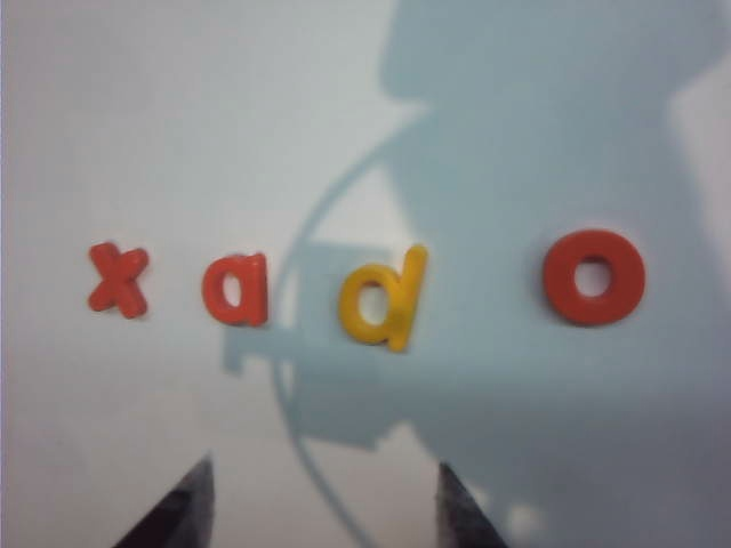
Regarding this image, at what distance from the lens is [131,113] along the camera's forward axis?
0.548 ft

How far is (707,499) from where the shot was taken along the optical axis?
138 millimetres

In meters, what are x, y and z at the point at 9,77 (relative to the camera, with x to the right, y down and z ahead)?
(-0.125, -0.067, 0.178)

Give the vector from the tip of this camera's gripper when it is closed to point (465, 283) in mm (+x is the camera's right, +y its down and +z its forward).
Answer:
(35, -34, 51)

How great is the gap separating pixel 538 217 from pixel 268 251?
0.264 ft

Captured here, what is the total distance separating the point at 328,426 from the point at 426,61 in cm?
11.3

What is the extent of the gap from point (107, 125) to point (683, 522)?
0.684 feet

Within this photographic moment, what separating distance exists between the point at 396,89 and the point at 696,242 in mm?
86

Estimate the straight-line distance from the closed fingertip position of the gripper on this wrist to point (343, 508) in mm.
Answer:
85

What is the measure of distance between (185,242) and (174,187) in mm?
18

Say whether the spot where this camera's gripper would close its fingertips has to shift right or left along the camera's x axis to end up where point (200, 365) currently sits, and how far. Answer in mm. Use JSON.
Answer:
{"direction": "left", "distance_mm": 49}

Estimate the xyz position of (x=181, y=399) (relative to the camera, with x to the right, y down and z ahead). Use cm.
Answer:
(-6.7, 4.4, 18.2)

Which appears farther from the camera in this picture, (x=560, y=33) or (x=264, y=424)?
(x=264, y=424)

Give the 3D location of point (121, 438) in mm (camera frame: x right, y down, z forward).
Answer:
(-92, 61, 193)

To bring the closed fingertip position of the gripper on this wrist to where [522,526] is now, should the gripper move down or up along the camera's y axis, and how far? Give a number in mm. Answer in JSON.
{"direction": "down", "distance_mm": 38}

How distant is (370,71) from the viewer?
0.472 ft

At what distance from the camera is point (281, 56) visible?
0.150m

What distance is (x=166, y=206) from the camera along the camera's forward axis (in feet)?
0.557

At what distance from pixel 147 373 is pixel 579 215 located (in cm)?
15.0

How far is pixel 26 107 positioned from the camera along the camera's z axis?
0.178 meters

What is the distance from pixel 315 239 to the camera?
15.7cm

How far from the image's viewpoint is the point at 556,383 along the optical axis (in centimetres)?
14.4

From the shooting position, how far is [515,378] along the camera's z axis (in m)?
0.147

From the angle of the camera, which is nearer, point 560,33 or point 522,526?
point 560,33

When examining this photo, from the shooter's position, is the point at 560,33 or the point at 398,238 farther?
the point at 398,238
